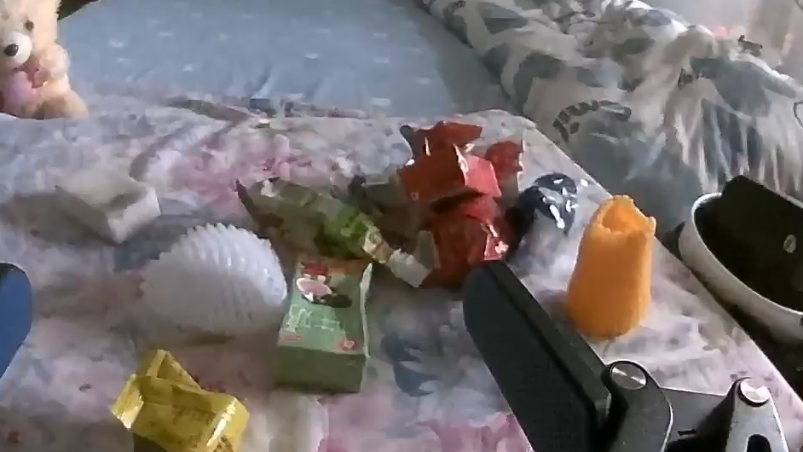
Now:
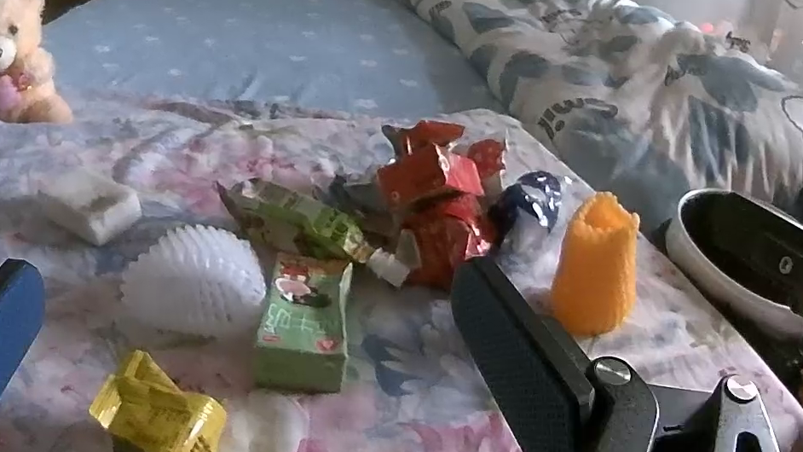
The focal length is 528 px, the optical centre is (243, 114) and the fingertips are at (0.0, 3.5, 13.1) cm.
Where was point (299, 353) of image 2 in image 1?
[320, 352]
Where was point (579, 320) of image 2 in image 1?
[594, 322]
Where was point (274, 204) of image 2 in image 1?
[293, 203]
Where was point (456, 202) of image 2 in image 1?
[475, 203]
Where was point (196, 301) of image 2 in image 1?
[217, 299]
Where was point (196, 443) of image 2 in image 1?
[219, 443]
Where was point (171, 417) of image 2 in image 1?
[195, 417]
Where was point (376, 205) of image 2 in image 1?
[394, 205]
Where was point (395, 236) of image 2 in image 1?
[414, 237]
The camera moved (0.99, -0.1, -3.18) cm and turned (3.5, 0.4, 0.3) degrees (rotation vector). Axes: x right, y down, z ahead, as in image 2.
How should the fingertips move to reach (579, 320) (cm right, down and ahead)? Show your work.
Match in image 1: (594, 322)
Lens distortion: too large to triangulate
Depth by eye ≈ 26.1 cm
Right of the camera ≈ 20.9 cm
Down from the camera ≈ 12.8 cm
From the fingertips = (right, down, depth) − fingertips = (20.9, 12.8, 26.1) − (0.0, 3.5, 13.1) = (20.9, 9.3, 13.0) cm
Between the fingers? no
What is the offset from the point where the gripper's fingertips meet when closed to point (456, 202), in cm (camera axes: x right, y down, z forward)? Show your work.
Match in image 1: (475, 203)
Lens distortion: too large to triangulate
Depth by eye ≈ 34.2 cm
Right of the camera ≈ 14.8 cm
Down from the camera ≈ 6.1 cm
From the fingertips = (right, down, depth) − fingertips = (14.8, 6.1, 34.2) − (0.0, 3.5, 13.1) = (14.8, 2.6, 21.1) cm
Between the fingers? no
